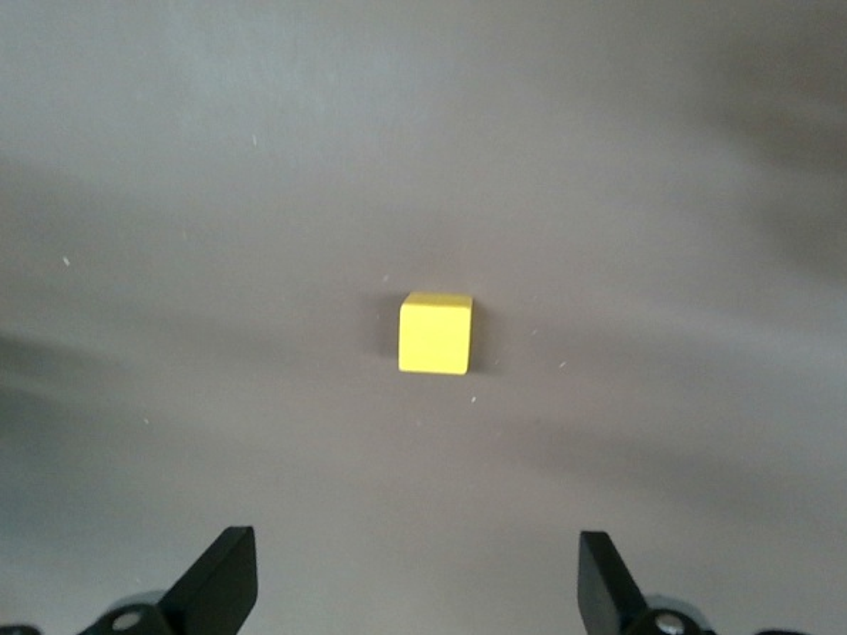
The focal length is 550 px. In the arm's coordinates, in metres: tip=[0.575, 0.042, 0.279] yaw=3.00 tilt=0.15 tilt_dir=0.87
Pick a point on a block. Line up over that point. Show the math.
Block: pixel (433, 333)
Spot straight below the gripper: (465, 350)
Offset right in the picture ≈ -0.023 m
Offset up in the picture ≈ 0.012 m
Picture right, in the arm's axes = (cos(yaw), sin(yaw)) = (cos(3.00), sin(3.00)) = (-0.990, 0.141)
Picture up, in the arm's axes = (-sin(yaw), cos(yaw)) = (-0.141, -0.990)
Move = offset right × picture right + offset up × picture up = -0.023 × (-0.990, 0.141) + 0.012 × (-0.141, -0.990) = (0.021, -0.015) m
New position = tip + move = (0.575, 0.042) + (0.021, -0.015) = (0.596, 0.027) m
Distance to move = √(0.021² + (-0.015)²) = 0.026 m
Already lined up (within 0.02 m)? 0.026 ≥ 0.02, so no
